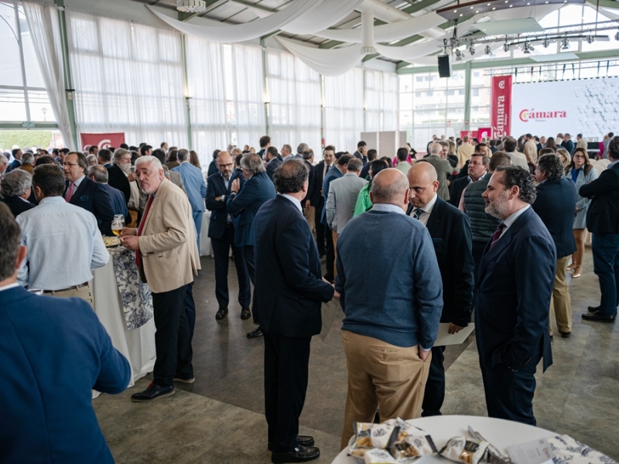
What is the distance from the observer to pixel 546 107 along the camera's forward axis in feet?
56.2

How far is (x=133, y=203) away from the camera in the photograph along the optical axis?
17.3ft

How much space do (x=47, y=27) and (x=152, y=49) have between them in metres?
2.58

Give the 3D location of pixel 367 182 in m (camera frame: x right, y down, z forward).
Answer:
(0.58, -0.50, 4.88)

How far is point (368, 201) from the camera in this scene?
15.2 ft

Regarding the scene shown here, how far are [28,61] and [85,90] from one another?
3.67 feet

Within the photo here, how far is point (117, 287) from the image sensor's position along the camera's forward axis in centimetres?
337

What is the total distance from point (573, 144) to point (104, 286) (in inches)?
526

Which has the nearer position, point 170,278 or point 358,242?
point 358,242

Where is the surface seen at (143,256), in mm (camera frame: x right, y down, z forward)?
(-1038, 152, 3043)

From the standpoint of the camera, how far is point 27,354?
1.18 meters

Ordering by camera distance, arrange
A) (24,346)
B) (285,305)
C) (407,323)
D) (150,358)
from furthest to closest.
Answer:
1. (150,358)
2. (285,305)
3. (407,323)
4. (24,346)

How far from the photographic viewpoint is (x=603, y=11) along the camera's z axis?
12.9 m

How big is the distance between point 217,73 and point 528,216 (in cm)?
1255

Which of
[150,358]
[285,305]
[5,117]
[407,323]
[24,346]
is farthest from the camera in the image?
[5,117]

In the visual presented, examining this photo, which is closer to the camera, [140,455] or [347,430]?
[347,430]

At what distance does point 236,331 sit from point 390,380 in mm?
2664

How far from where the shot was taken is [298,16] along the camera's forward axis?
809 centimetres

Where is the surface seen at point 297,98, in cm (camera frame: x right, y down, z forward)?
(-41, -454, 1656)

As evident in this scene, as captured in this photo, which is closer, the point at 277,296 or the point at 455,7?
the point at 277,296

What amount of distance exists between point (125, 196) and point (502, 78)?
15786mm

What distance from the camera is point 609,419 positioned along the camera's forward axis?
290 centimetres

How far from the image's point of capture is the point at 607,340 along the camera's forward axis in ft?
13.2
